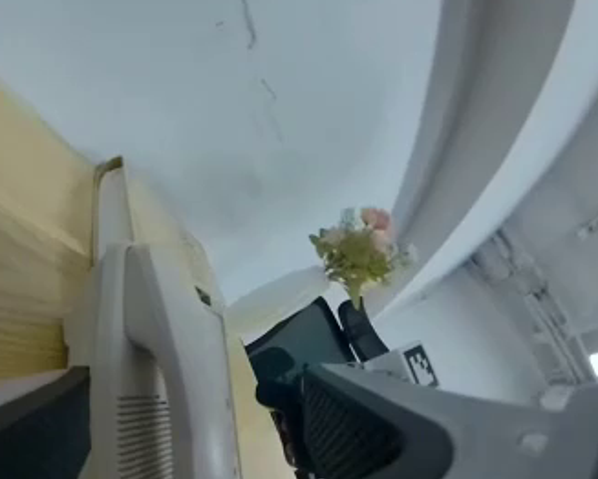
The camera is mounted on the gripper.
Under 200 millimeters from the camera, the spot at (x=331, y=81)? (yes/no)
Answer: No.
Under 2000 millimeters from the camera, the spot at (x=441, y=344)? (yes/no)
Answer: No.
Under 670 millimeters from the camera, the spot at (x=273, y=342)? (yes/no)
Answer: No.
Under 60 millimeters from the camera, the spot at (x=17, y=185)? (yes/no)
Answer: No.
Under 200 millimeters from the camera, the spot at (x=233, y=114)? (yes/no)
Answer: No.
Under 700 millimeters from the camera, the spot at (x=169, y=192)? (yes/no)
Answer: Yes.
